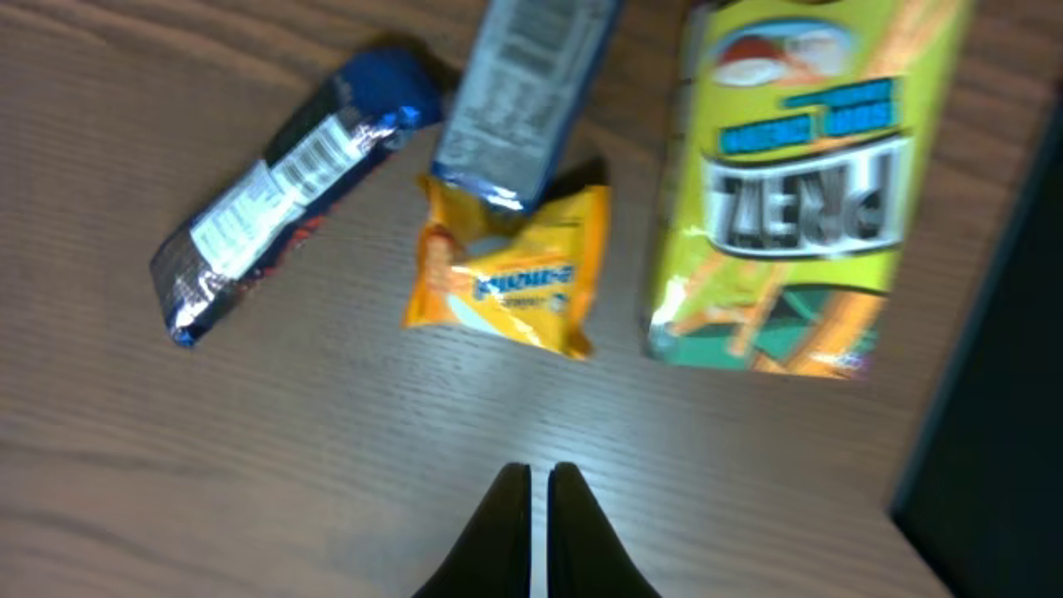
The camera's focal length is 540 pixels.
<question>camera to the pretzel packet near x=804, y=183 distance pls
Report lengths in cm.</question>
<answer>Around 17.0 centimeters.</answer>
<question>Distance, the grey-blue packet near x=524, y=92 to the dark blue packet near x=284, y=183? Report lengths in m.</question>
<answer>Around 0.087 meters.</answer>
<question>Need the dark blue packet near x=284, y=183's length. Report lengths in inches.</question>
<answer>Around 5.4 inches.</answer>
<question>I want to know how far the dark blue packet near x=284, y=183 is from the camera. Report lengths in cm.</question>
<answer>Around 18.4 centimeters.</answer>
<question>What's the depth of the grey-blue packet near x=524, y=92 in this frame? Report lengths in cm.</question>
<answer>Around 17.5 centimeters.</answer>
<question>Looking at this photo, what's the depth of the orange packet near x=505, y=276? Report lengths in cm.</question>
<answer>Around 18.4 centimeters.</answer>
